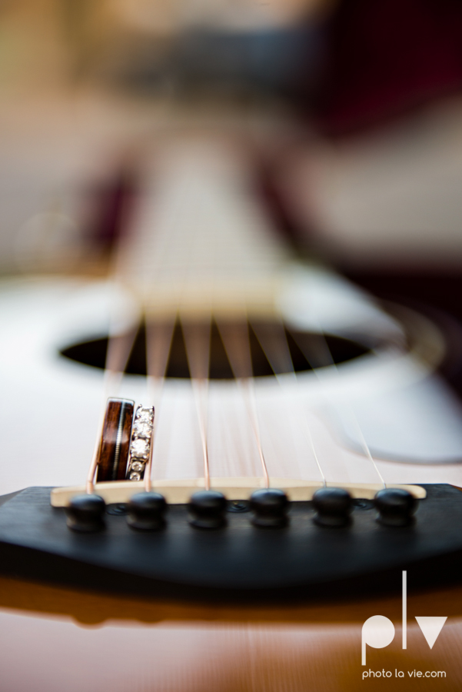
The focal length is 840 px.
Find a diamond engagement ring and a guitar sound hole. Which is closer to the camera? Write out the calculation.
Diamond engagement ring: pixel (141, 442), depth ≈ 17.8 cm
Guitar sound hole: pixel (217, 353), depth ≈ 31.7 cm
Comparison: 17.8 < 31.7
Closer: diamond engagement ring
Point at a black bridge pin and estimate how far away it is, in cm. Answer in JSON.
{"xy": [332, 507], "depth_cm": 15.5}
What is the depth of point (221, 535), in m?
0.152
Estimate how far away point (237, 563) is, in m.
0.143
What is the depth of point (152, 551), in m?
0.146
